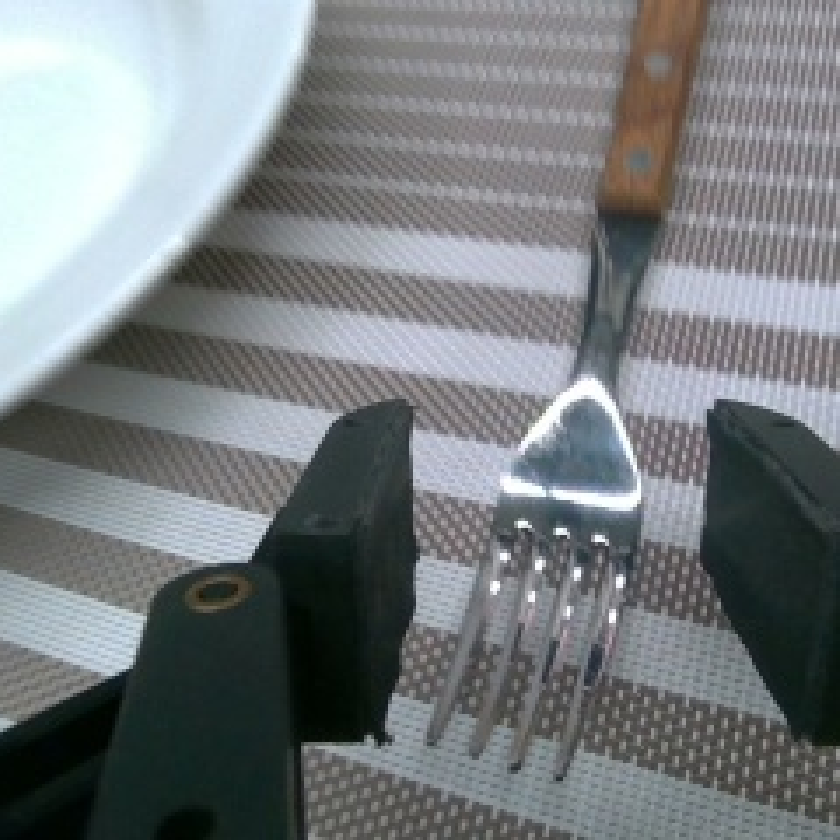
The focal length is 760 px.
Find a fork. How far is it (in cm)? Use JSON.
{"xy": [565, 519], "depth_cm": 12.9}
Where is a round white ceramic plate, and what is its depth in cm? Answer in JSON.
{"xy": [8, 145], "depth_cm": 19.1}
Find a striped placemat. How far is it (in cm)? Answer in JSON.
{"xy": [379, 281], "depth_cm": 16.0}
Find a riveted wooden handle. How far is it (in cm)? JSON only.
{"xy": [659, 85], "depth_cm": 15.9}
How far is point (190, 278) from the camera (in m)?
0.169
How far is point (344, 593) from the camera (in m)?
0.071
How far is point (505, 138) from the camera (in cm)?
17.3
